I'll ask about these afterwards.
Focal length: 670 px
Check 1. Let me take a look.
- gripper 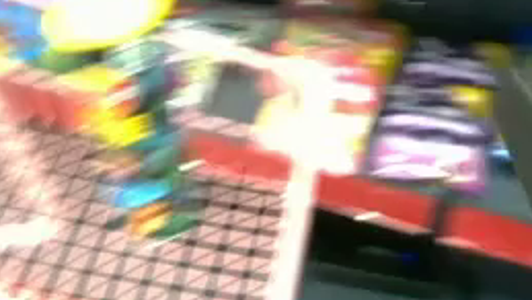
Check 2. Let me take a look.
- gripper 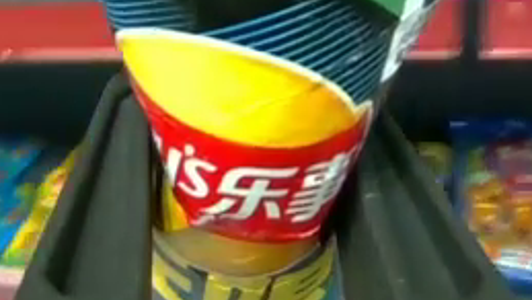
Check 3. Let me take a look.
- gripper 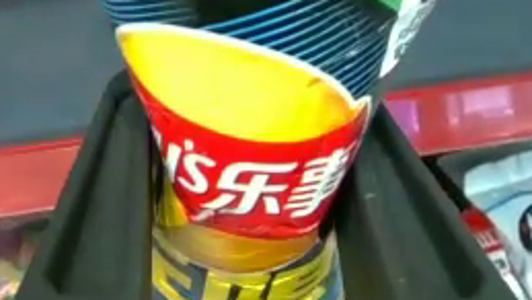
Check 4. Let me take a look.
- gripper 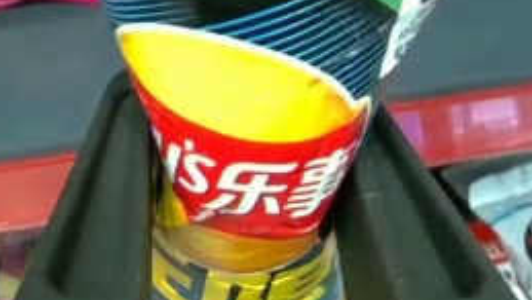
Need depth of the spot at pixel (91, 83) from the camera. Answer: 417 mm
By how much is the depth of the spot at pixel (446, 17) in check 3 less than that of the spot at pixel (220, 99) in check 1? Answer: 344 mm
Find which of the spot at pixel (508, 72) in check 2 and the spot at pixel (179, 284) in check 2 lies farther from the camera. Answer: the spot at pixel (508, 72) in check 2
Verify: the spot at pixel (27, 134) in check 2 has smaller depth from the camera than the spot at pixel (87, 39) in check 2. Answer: no
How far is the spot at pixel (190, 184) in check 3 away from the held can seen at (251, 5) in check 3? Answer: 34 mm
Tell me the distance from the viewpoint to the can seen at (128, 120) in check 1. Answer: 450 mm
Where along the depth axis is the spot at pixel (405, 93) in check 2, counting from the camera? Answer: 878 mm
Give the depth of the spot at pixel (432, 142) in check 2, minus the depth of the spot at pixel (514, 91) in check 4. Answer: 505 mm
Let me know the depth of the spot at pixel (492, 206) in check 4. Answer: 818 mm
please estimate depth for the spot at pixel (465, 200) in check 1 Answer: 714 mm
